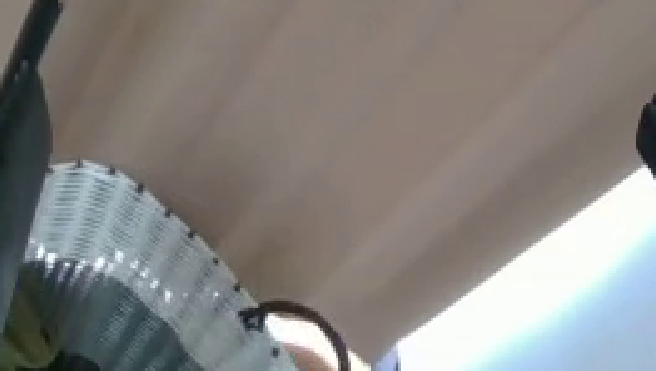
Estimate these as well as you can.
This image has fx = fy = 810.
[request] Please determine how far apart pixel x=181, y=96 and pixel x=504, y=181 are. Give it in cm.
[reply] About 47.3 cm apart.
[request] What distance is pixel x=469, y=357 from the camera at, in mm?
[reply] The camera is 1249 mm from pixel x=469, y=357.
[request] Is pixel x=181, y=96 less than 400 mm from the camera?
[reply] No
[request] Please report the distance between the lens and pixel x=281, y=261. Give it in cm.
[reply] Pixel x=281, y=261 sits about 134.4 cm away.
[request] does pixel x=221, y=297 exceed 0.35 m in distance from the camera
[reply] Yes
